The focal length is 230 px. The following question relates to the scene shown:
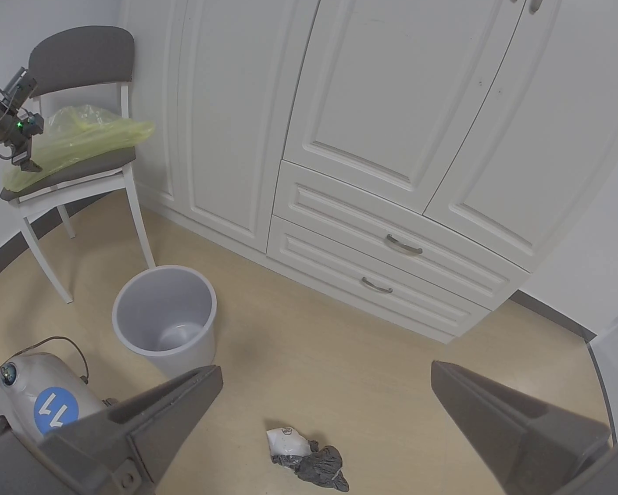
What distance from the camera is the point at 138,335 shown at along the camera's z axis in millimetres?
466

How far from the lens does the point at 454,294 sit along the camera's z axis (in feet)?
2.062

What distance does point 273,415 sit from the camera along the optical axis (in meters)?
0.506

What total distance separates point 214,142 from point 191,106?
140 mm

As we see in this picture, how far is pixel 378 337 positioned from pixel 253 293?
1.556 ft

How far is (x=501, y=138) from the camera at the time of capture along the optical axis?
0.365 m

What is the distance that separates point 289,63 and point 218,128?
0.284 m

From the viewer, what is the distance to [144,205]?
961mm

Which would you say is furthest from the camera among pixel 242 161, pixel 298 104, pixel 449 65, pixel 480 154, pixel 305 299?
pixel 305 299

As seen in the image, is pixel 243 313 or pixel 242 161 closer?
pixel 242 161

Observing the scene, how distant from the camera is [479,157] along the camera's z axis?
0.409 metres

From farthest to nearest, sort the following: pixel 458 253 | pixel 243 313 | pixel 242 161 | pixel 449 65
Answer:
pixel 243 313 > pixel 242 161 > pixel 458 253 > pixel 449 65

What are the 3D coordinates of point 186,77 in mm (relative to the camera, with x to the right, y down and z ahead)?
(-369, -502, 534)

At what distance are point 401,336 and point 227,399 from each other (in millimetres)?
630

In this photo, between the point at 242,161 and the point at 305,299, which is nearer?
the point at 242,161

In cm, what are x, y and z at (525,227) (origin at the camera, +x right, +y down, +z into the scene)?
(55.3, -5.6, 43.5)

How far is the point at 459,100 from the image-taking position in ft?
1.197

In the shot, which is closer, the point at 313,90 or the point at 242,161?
the point at 313,90

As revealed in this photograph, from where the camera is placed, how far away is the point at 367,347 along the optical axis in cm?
71.8

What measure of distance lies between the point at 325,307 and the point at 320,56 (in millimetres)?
755

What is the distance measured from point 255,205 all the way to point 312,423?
2.171 feet

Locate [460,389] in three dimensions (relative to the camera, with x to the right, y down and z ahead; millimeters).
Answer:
(54, 51, 62)

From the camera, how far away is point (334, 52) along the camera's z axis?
1.311ft
